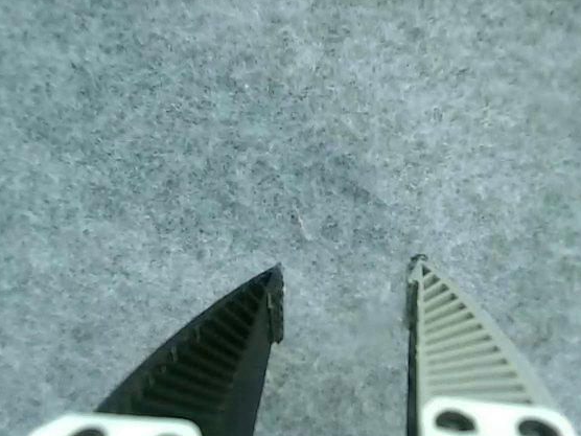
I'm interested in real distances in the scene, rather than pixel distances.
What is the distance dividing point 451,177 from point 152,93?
0.291 feet

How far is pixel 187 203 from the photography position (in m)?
0.141

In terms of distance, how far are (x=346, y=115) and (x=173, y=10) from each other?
0.185 ft

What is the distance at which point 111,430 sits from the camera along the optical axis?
69 millimetres

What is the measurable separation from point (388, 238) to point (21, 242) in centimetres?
11.2

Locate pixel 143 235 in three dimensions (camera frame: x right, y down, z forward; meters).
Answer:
(-0.044, 0.005, 0.144)

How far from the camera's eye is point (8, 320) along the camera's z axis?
0.154 metres

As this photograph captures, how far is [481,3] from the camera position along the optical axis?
124 mm

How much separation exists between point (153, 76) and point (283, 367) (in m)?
0.094

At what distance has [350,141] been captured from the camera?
13.3 centimetres

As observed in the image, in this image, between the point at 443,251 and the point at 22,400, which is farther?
the point at 22,400

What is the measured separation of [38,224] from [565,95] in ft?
0.514

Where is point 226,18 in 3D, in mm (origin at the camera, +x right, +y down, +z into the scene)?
(-18, -56, 132)

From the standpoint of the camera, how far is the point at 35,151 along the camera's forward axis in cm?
14.4

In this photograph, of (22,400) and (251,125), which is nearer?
(251,125)

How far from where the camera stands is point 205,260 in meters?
0.142

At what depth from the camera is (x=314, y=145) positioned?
5.27 inches

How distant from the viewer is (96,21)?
136mm

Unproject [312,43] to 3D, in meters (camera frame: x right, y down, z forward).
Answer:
(0.006, -0.048, 0.130)

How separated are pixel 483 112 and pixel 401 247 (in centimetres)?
4.3

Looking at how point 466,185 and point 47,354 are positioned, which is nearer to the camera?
point 466,185
